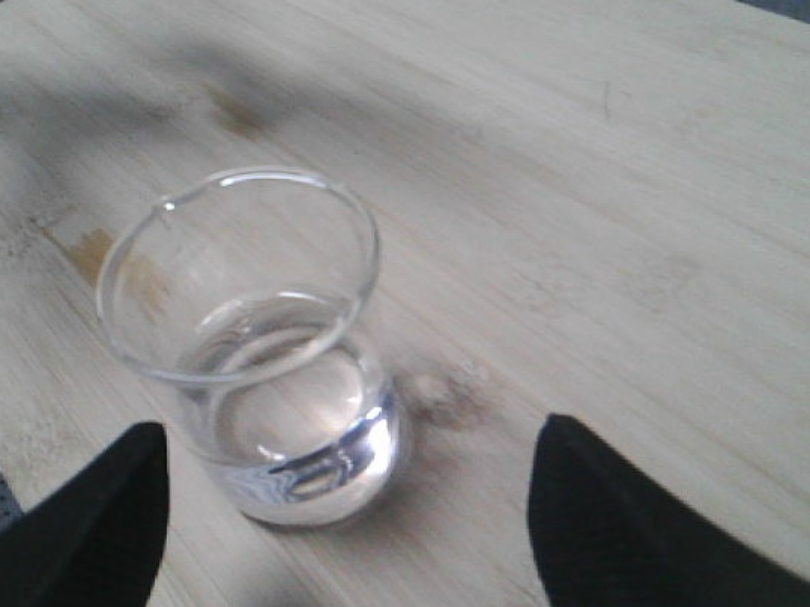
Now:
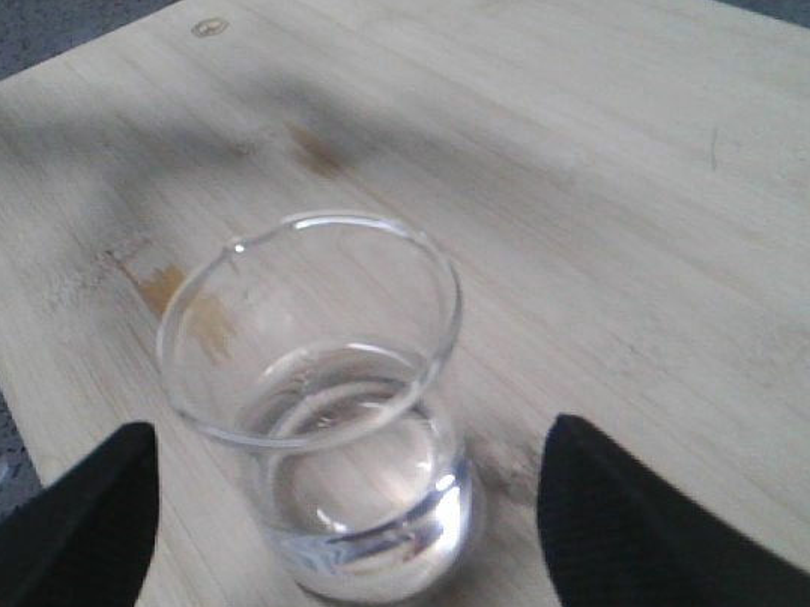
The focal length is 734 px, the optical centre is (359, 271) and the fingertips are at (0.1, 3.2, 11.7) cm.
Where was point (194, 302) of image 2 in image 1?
[126, 263]
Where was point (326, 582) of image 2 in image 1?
[269, 509]
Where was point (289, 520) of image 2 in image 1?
[231, 455]
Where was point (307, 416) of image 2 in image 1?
[244, 362]
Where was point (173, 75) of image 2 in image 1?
[84, 39]
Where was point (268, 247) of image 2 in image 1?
[195, 205]
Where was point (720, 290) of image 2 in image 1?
[614, 229]
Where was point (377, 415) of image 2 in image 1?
[305, 350]
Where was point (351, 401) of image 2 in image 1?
[284, 346]
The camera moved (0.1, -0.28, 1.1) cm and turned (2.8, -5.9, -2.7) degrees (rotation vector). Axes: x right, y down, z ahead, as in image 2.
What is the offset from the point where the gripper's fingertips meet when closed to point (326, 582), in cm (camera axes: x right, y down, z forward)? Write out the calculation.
Same point in image 1: (269, 509)
Lens distortion: small
Without the rotation = (269, 509) rotated by (-2.8, 5.9, 2.7) degrees = (332, 544)
Parallax in y = 544 - 582 = -38 px
Pixels from centre = 544 - 271 = 273 px
Depth = (focal length · move down - pixels from centre · move ahead) / parallax = (734 · (-0.28) - 273 · 1.1) / (-38) = (-205.52 - 300.3) / (-38) = -505.82 / (-38) = 13.3 cm
Right of the camera = (x - centre x) · depth / focal length = (326 - 359) · 13.3 / 734 = -0.6 cm
Down from the camera = (y - centre y) · depth / focal length = (582 - 271) · 13.3 / 734 = 5.6 cm
Offset = (right, down, depth) - fingertips = (-0.6, 5.6, 13.3) - (0.1, 3.2, 11.7) = (-0.7, 2.4, 1.6) cm
Would closing now pinch that exact spot? no
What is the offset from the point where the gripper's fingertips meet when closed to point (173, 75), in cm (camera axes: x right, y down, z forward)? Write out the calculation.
Same point in image 1: (84, 39)
Lens distortion: small
Without the rotation = (84, 39) rotated by (-2.8, 5.9, 2.7) degrees = (180, 74)
Parallax in x = 180 - 173 = 7 px, too small to triangulate
Depth by eye ≈ 31.4 cm
Right of the camera = (x - centre x) · depth / focal length = (173 - 359) · 31.4 / 734 = -8.0 cm
Down from the camera = (y - centre y) · depth / focal length = (75 - 271) · 31.4 / 734 = -8.4 cm
Offset = (right, down, depth) - fingertips = (-8.0, -8.4, 31.4) - (0.1, 3.2, 11.7) = (-8.1, -11.6, 19.7) cm
Would closing now pinch that exact spot? no
